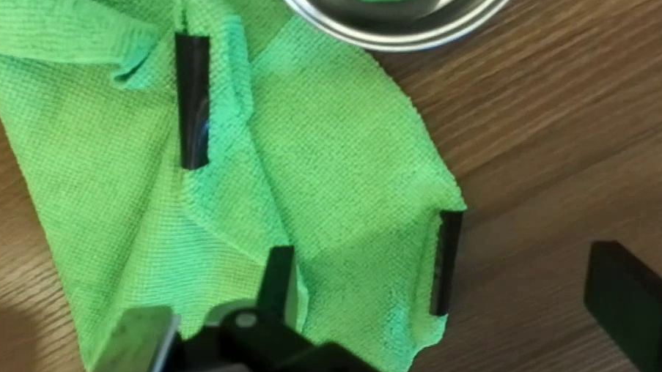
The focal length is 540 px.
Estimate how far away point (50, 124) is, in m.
0.215
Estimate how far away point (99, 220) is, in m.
0.237
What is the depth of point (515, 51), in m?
0.214
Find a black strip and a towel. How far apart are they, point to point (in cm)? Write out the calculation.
Black strip: at (192, 47), depth ≈ 18.1 cm
Towel: at (325, 180), depth ≈ 22.7 cm
Gap across the image ≈ 6.0 cm
Depth gap = 22.7 - 18.1 = 4.6 cm
Straight-line distance = √(gap across the image² + depth gap²) = √(6.0² + 4.6²) = 7.6 cm
